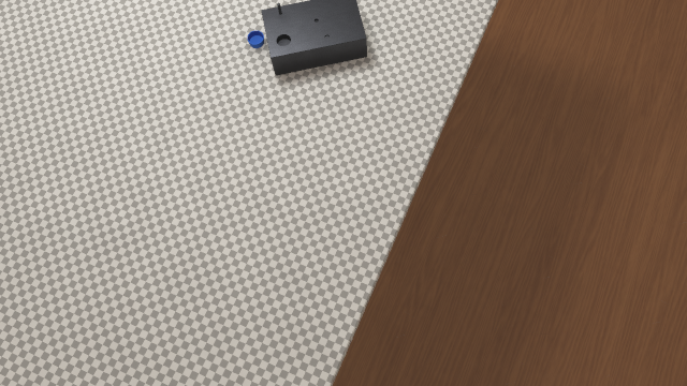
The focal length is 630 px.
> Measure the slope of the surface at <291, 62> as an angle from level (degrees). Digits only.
90
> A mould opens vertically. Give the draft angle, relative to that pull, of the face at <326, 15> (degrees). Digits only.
90
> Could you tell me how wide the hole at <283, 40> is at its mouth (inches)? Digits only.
1
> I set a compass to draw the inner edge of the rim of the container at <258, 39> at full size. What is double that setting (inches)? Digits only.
1
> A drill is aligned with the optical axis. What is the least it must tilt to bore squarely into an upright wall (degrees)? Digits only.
69
